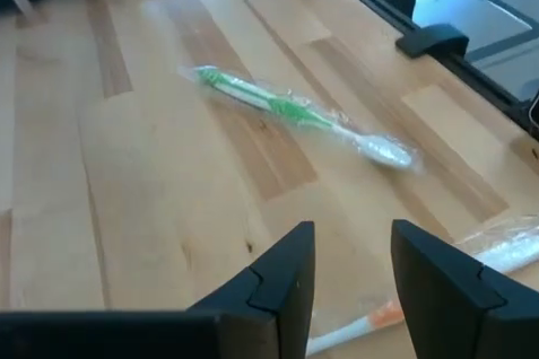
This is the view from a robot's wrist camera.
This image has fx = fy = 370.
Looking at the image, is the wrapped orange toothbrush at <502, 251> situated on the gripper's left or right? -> right
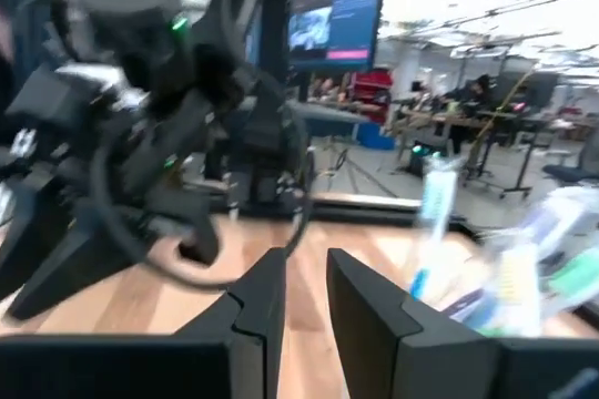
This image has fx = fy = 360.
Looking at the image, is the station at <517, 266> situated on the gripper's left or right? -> right
